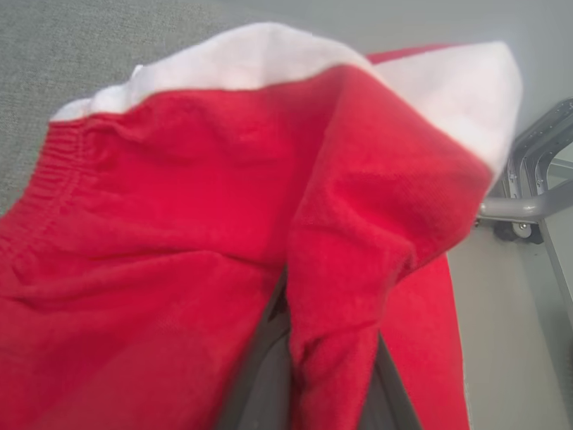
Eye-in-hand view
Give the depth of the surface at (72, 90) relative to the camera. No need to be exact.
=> 23 centimeters
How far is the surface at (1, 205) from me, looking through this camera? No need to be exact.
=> 18 centimeters
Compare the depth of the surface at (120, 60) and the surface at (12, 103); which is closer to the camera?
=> the surface at (12, 103)
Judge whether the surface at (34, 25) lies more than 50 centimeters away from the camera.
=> no
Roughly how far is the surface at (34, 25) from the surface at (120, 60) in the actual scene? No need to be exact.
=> 7 centimeters
